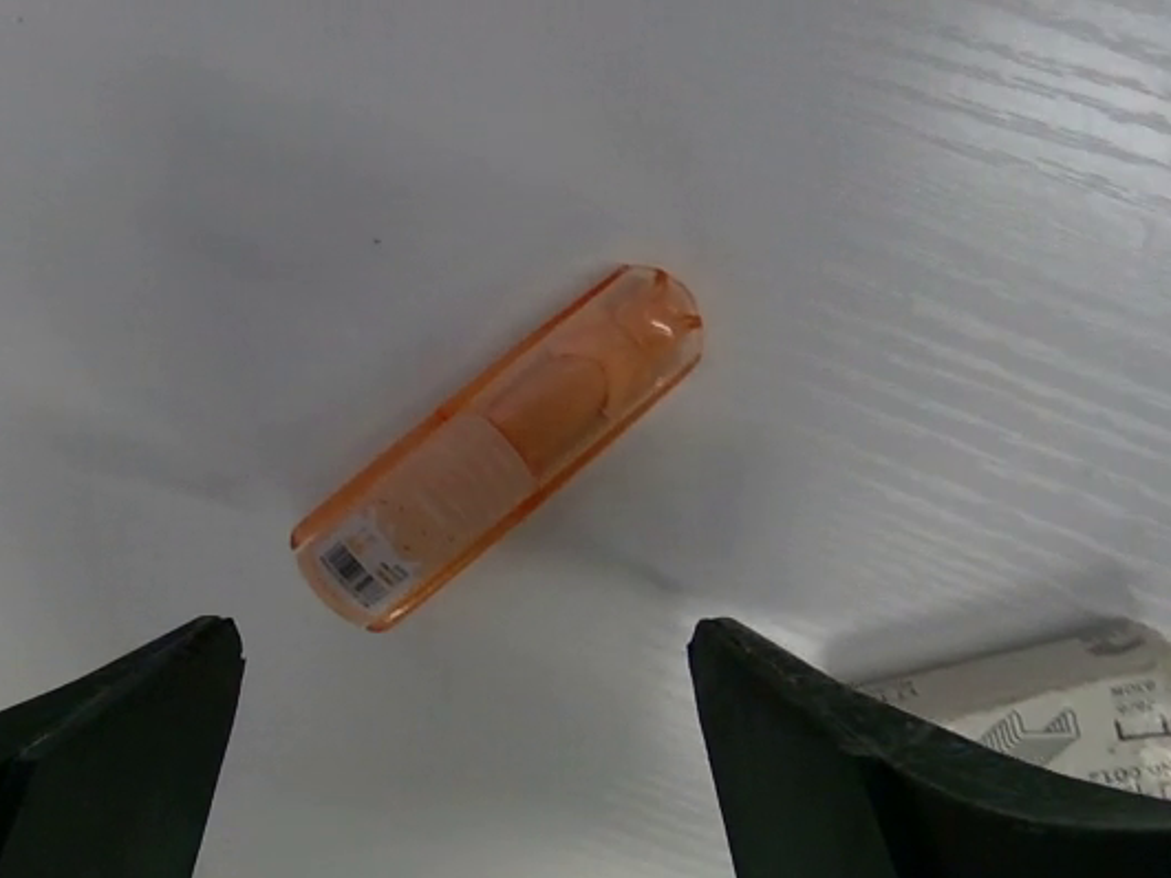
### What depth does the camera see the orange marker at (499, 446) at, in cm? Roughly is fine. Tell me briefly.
The orange marker at (499, 446) has a depth from the camera of 15 centimetres.

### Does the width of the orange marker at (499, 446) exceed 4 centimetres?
no

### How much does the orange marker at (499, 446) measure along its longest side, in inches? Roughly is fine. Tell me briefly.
The real-world length of the orange marker at (499, 446) comes to approximately 3 inches.

